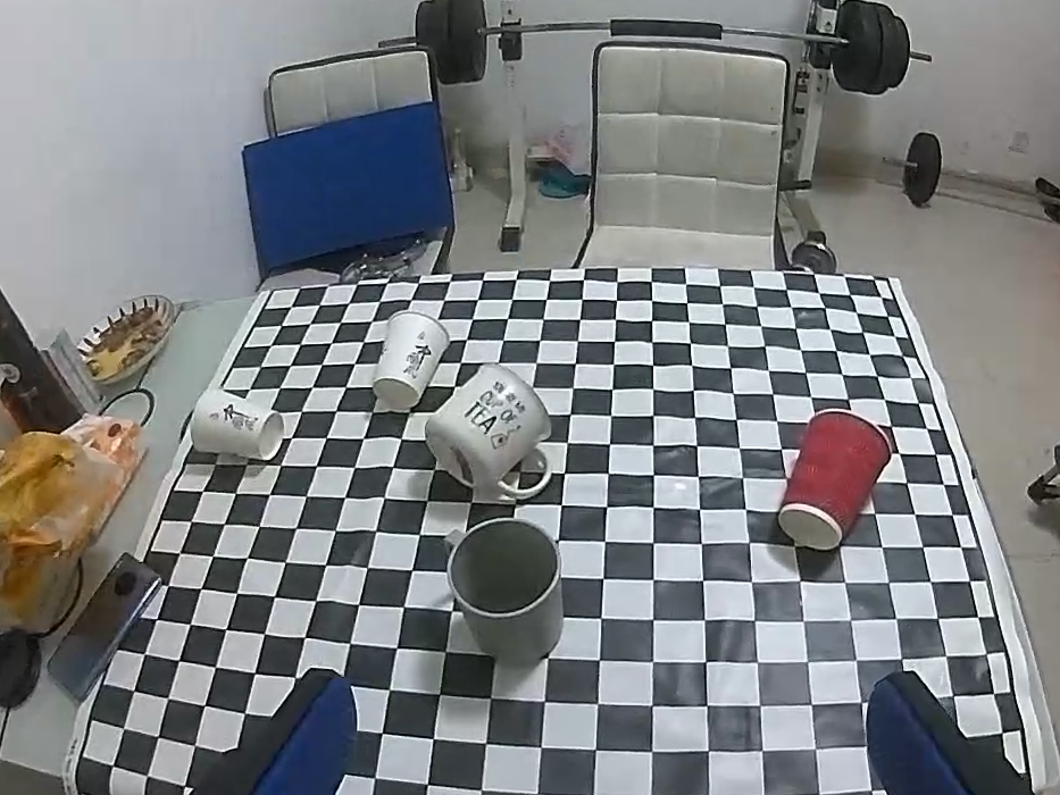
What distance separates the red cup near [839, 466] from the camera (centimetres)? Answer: 61.7 centimetres.
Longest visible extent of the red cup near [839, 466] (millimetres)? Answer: 132 millimetres.
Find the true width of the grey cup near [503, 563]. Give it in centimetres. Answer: 8.4 centimetres.
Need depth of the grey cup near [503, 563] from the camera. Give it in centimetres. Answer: 55.8 centimetres.
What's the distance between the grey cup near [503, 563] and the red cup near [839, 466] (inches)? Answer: 12.2 inches.
